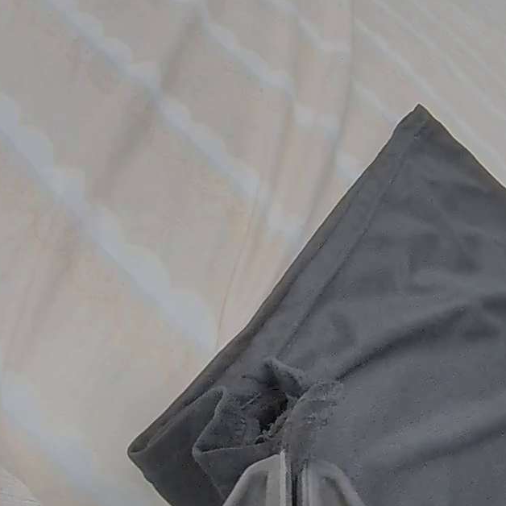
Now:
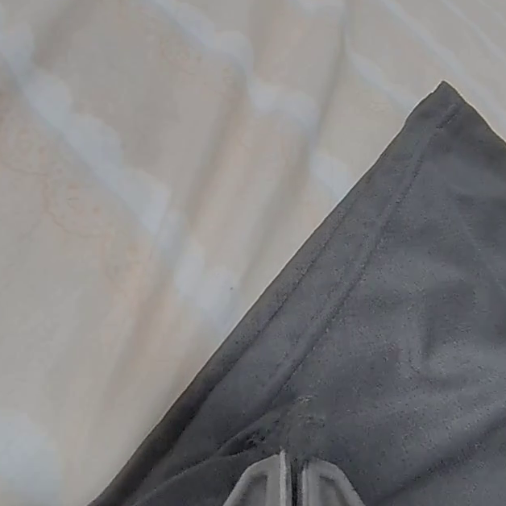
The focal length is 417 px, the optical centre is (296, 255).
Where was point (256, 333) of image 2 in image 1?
[315, 253]
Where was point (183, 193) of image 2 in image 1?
[265, 174]
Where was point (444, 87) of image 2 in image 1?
[419, 108]
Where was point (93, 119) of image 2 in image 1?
[206, 127]
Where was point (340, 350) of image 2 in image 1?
[361, 265]
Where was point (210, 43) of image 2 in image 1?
[267, 79]
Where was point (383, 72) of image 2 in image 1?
[377, 97]
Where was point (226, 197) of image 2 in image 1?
[290, 177]
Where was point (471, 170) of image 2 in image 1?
[438, 164]
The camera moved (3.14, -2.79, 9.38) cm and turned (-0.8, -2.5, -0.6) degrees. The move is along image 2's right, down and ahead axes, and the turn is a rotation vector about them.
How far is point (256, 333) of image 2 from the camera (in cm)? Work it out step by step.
Same point in image 1: (315, 253)
Lens distortion: small
With the camera's turn undone = (315, 253) rotated by (0.8, 2.5, 0.6) degrees = (333, 247)
Disparity in y = 247 - 333 = -86 px
Pixels from centre = 247 - 255 = -8 px
Depth = (focal length × move down - pixels from centre × move ahead) / disparity = (417 × (-2.79) - (-8) × 9.38) / (-86) = (-1163.43 - (-75.04)) / (-86) = -1088.39 / (-86) = 12.7 cm
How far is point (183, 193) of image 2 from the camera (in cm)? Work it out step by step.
Same point in image 1: (265, 174)
Lens distortion: small
With the camera's turn undone = (265, 174) rotated by (0.8, 2.5, 0.6) degrees = (284, 168)
Disparity in x = 284 - 183 = 101 px
Pixels from centre = 284 - 296 = -12 px
Depth = (focal length × move right - pixels from centre × move ahead) / disparity = (417 × 3.14 - (-12) × 9.38) / 101 = (1309.38 - (-112.56)) / 101 = 1421.94 / 101 = 14.1 cm
